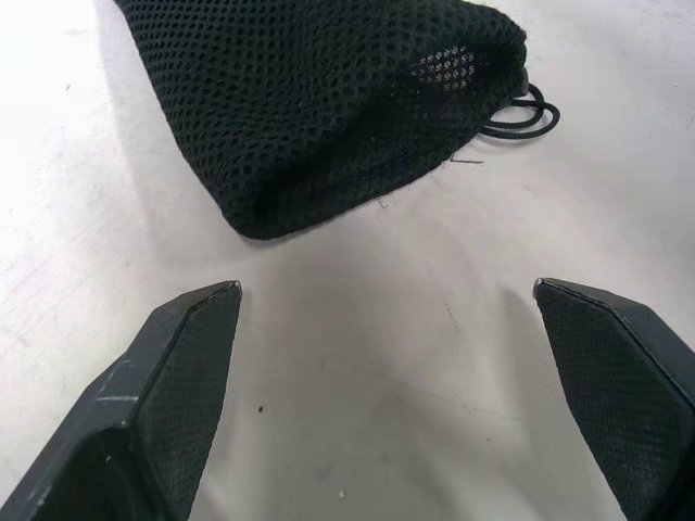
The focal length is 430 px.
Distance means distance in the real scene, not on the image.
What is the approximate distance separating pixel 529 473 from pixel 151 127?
14.5 cm

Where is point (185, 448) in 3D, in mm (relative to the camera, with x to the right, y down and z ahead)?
(-26, 30, 68)

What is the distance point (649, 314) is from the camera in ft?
0.238

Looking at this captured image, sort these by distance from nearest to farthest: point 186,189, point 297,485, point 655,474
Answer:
point 655,474 < point 297,485 < point 186,189

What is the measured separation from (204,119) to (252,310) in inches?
2.25

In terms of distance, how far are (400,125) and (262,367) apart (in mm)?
80

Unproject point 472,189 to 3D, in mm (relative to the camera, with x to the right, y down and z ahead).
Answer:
(39, -22, 132)

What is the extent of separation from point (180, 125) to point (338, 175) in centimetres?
5.0

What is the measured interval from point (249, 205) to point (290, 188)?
0.041 feet

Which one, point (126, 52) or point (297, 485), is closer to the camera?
point (297, 485)

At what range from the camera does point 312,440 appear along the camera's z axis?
97mm

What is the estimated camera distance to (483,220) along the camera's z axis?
0.128 m

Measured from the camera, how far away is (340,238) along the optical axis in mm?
122

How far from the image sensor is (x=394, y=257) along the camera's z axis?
0.121 m

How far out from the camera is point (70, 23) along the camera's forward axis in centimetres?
15.6

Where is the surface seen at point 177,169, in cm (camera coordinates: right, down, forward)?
(-5.1, -2.8, 13.0)

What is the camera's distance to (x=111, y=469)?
0.056 m

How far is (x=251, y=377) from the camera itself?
0.103 m

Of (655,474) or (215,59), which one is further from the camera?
(215,59)

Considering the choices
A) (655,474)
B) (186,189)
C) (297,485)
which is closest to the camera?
(655,474)

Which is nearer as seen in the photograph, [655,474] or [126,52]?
[655,474]

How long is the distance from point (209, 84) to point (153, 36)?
3.4 cm

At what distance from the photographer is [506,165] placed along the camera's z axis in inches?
5.36
